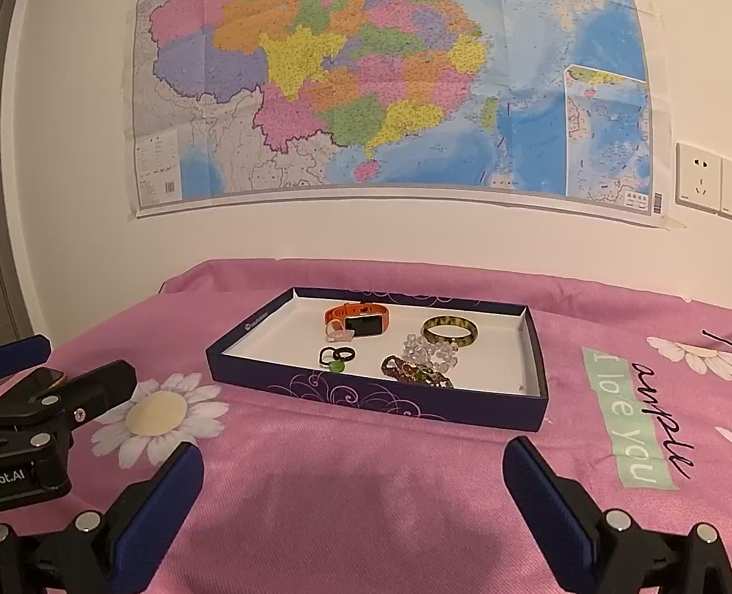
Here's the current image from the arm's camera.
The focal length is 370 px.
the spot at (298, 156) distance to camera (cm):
52.9
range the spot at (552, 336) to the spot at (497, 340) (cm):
7.0
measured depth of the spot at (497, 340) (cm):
38.6
